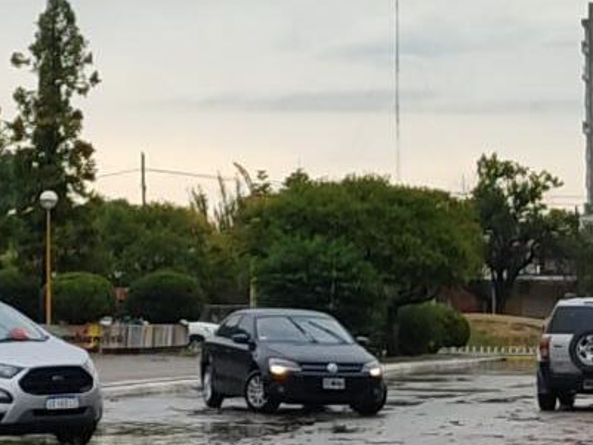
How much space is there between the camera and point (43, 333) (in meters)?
22.4

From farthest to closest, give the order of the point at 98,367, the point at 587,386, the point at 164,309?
the point at 164,309, the point at 98,367, the point at 587,386

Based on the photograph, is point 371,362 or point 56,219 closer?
point 371,362

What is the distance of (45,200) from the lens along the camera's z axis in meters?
59.5

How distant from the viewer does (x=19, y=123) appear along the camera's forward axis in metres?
77.7

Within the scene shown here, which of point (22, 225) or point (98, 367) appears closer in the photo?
point (98, 367)

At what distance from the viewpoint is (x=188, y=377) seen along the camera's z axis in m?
41.8

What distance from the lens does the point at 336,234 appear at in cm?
6797

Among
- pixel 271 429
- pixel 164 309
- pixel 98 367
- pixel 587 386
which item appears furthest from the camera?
pixel 164 309

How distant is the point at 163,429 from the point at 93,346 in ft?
129

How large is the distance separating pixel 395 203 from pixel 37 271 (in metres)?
14.8

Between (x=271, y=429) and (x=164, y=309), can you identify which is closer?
(x=271, y=429)

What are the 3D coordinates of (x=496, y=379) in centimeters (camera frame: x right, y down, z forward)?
(473, 373, 4522)

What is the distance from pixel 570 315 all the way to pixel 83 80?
49.9 meters

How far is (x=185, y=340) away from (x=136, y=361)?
14971 mm

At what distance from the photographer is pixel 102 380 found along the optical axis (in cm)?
4042

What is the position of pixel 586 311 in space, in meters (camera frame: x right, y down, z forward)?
(4.64, 1.44, 30.76)

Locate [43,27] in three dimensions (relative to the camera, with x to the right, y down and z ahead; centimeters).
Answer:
(-1057, -818, 7869)

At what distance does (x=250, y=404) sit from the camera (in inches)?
1153

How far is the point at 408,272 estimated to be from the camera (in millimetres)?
69327

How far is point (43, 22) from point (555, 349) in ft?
169

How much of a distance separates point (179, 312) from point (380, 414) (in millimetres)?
43416

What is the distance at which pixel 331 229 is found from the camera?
68211 millimetres
